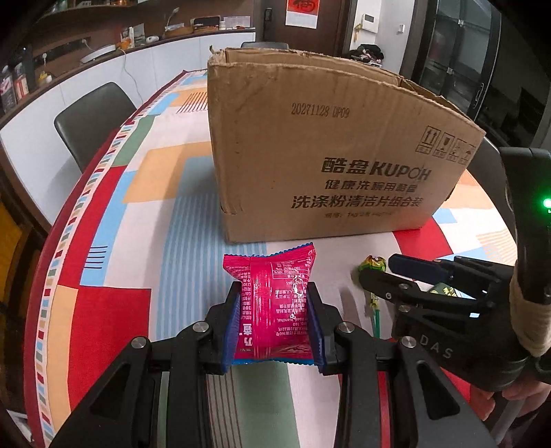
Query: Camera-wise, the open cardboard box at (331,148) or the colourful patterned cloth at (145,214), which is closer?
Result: open cardboard box
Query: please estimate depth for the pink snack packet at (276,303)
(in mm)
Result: 102
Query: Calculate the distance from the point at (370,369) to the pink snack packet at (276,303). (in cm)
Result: 5.8
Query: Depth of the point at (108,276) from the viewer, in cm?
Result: 16.0
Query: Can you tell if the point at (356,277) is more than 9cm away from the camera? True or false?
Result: True.
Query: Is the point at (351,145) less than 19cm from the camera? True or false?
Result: True.
